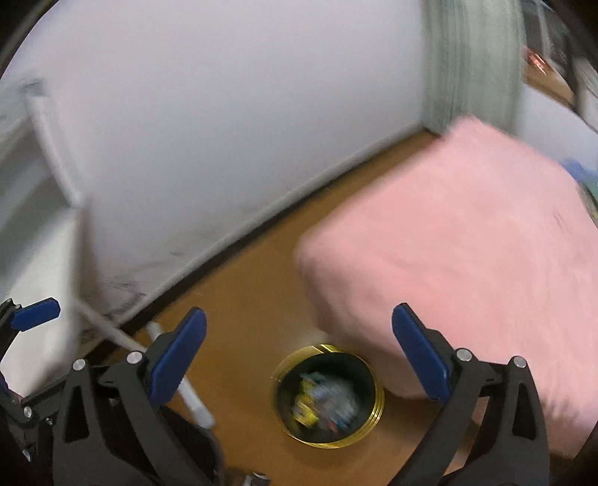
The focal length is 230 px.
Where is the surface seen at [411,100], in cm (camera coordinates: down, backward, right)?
(-130.9, -160.1, 100.7)

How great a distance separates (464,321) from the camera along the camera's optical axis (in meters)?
0.33

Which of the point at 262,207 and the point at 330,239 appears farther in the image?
the point at 262,207

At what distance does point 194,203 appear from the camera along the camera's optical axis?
83.8 cm

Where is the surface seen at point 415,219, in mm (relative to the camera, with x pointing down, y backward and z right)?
(-67, -540, 298)

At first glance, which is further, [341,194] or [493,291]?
[341,194]

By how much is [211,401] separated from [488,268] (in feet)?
3.11

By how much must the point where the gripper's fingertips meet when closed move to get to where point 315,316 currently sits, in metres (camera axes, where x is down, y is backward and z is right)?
(0.166, -0.509, 0.041)

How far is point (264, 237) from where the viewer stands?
1.21m

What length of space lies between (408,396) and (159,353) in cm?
53.3

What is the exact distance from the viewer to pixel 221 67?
599mm

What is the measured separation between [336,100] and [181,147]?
858mm

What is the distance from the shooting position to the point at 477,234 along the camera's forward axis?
1.606 ft

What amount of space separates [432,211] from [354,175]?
1055mm

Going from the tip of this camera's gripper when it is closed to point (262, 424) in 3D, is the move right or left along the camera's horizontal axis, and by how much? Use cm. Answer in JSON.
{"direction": "left", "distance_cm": 12.8}

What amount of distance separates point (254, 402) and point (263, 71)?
4.044 ft

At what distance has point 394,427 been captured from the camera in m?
0.52

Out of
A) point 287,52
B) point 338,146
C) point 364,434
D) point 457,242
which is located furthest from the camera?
point 338,146

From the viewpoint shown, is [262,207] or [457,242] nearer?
[457,242]

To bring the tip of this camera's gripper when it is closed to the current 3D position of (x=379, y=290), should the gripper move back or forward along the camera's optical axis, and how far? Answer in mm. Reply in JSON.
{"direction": "forward", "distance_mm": 291}

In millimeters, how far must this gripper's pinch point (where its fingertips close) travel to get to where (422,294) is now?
363

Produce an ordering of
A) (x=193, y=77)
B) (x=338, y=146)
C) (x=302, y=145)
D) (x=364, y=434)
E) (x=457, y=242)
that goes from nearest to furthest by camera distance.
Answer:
1. (x=364, y=434)
2. (x=457, y=242)
3. (x=193, y=77)
4. (x=302, y=145)
5. (x=338, y=146)

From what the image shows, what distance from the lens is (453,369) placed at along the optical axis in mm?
60

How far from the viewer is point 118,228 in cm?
63.5

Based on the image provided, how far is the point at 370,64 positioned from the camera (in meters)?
1.07

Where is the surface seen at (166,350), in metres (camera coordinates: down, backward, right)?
(0.041, -0.071, -0.052)

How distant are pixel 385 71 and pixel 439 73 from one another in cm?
101.1
